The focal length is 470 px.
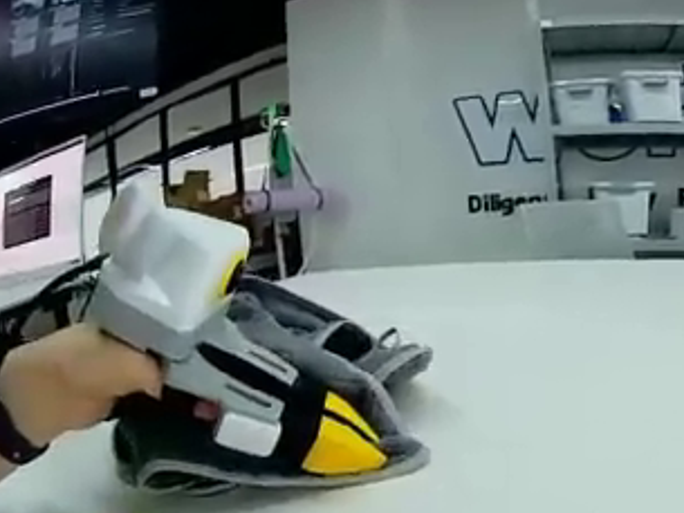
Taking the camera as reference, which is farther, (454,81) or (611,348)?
(454,81)

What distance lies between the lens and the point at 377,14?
8.743 feet

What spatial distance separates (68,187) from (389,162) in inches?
86.59

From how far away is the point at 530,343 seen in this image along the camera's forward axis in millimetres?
465

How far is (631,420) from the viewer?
260mm

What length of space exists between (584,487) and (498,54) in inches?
110.81

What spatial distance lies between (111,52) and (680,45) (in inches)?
101.54

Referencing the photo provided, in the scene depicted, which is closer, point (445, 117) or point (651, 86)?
point (651, 86)

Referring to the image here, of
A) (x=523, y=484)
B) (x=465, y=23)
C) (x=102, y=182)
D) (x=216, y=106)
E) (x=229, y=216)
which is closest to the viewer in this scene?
(x=523, y=484)

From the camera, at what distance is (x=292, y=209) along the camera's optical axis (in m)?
2.65

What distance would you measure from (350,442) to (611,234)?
5.296 ft

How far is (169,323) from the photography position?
0.22 metres

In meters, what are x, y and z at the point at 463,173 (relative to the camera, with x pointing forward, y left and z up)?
(2.741, -0.706, 0.506)

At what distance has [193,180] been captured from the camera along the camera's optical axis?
3059mm

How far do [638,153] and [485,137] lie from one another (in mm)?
900

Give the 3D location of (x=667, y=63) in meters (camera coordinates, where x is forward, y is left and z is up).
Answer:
(2.061, -1.744, 1.182)

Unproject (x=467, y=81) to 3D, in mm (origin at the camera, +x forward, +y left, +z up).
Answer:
(2652, -708, 1073)

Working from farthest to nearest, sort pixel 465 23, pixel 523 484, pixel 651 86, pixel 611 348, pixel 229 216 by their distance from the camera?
pixel 229 216 > pixel 465 23 > pixel 651 86 > pixel 611 348 > pixel 523 484

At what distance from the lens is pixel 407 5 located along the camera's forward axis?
2.75 metres

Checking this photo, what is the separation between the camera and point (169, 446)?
0.762 feet

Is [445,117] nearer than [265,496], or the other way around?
[265,496]

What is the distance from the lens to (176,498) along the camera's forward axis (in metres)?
0.25

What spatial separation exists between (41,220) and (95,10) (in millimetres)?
394
